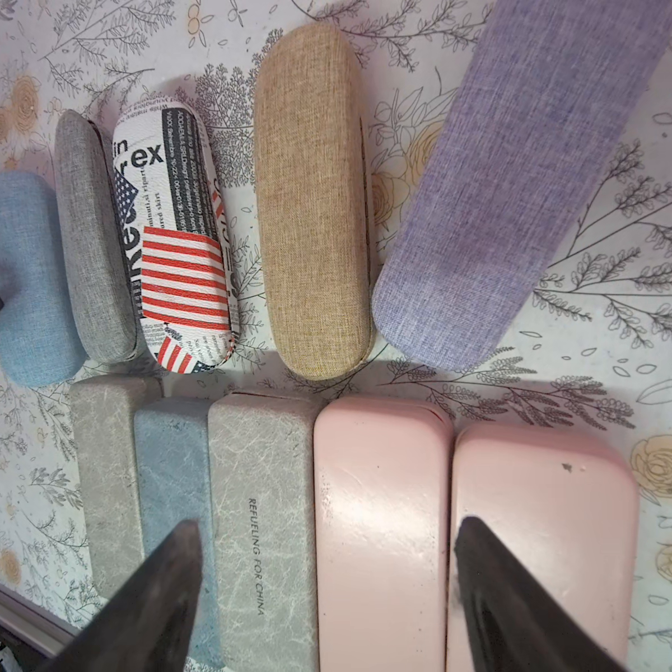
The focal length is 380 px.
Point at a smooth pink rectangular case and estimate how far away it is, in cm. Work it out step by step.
Location: (383, 442)
Edges: (316, 534), (447, 534)
Apparent size = 447 - 316 = 131 px
Actual size ≈ 6.9 cm
Depth = focal length * actual size / apparent size = 380 * 6.9 / 131 = 20.0 cm
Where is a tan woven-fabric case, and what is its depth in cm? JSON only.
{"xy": [308, 124], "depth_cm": 18.2}
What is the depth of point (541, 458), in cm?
15.9
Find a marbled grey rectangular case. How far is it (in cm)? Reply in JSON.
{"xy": [264, 421], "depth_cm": 20.8}
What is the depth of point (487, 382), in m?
0.193
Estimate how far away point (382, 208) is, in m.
0.207
